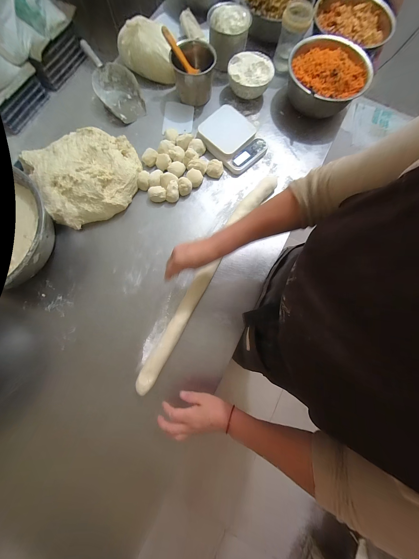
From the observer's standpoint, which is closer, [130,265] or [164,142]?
[130,265]

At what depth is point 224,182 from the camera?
23.00 inches

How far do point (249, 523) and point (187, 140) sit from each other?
199.1cm

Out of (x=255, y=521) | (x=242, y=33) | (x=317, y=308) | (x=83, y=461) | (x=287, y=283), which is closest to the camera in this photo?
(x=317, y=308)

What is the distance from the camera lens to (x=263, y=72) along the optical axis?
584 mm

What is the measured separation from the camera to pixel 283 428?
1.179 ft

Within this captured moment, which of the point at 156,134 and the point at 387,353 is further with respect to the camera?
the point at 156,134

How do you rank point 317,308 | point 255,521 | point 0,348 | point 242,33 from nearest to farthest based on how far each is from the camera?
point 317,308
point 0,348
point 242,33
point 255,521

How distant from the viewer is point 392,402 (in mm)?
142

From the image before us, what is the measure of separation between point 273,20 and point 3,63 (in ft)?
6.441

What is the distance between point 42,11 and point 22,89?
56.5cm

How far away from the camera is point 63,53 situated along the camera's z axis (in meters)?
1.565

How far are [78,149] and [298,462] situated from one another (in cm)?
85.5

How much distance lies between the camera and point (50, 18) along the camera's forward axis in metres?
1.466

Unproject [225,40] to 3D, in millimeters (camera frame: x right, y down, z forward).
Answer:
(49, -743, 595)

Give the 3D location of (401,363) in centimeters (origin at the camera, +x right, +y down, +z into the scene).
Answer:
(14.4, 6.2, 14.3)

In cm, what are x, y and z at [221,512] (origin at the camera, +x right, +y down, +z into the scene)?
(7.4, 143.9, 118.0)

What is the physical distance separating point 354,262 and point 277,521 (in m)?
1.791

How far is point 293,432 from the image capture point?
352mm

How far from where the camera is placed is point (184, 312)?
0.493 m

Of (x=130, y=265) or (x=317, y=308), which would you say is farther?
(x=130, y=265)

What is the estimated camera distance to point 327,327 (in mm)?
193

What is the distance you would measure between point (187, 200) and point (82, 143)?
316mm
